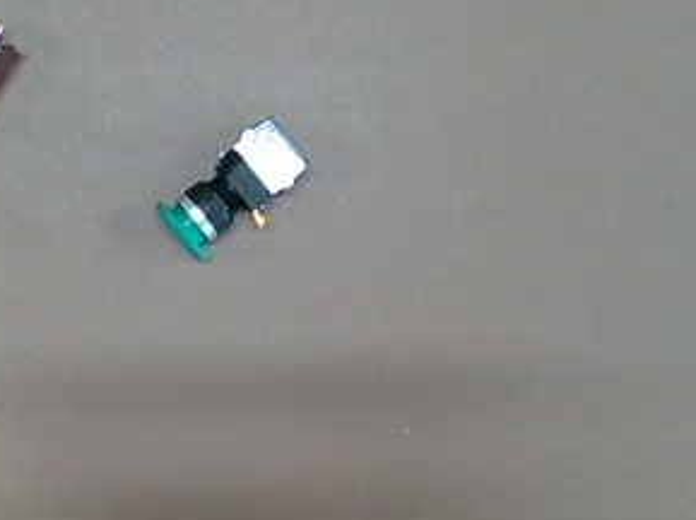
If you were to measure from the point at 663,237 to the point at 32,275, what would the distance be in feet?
1.14

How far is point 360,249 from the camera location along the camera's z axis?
523 mm

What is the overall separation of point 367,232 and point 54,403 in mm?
199

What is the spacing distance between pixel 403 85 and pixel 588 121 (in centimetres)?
10.2

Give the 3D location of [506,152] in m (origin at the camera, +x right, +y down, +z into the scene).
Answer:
(0.084, -0.057, 0.532)

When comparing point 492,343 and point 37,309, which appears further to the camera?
point 492,343

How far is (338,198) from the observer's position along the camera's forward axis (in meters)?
0.52

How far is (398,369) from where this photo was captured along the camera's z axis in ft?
1.74

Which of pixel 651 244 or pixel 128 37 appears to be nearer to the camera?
pixel 128 37

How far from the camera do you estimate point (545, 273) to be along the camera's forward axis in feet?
1.77

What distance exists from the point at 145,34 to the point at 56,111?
63mm

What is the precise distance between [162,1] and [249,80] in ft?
0.20

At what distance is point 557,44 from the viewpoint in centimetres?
53.2

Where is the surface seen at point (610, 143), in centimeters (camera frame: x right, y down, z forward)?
(13.9, -6.2, 53.9)

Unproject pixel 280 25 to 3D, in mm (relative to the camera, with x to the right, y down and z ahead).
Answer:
(-38, -125, 511)

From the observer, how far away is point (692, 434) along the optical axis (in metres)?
0.56

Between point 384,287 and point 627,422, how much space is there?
0.16 metres

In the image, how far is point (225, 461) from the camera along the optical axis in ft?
1.71

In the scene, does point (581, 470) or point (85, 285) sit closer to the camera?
point (85, 285)

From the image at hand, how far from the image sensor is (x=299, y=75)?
514 millimetres

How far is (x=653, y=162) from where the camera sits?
54.3 cm
